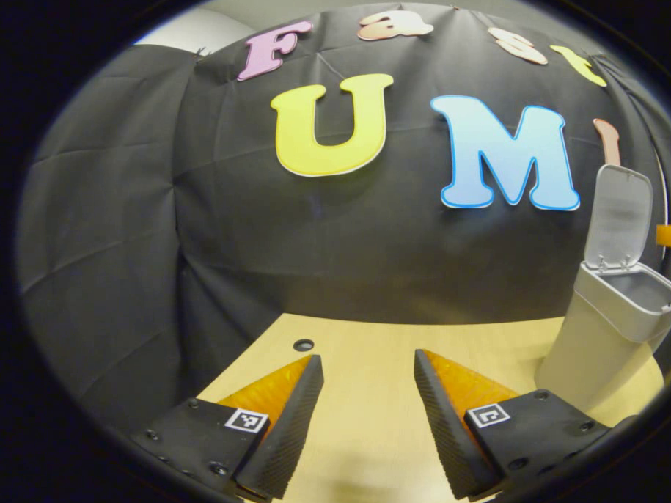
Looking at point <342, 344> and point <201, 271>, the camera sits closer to point <342, 344>.
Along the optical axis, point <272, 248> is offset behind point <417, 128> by 0.23 m.
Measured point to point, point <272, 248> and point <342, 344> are 0.37 m apart.
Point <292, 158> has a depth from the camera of 0.56 m.
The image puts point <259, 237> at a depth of 0.68 m.
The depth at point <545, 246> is 0.41 m.
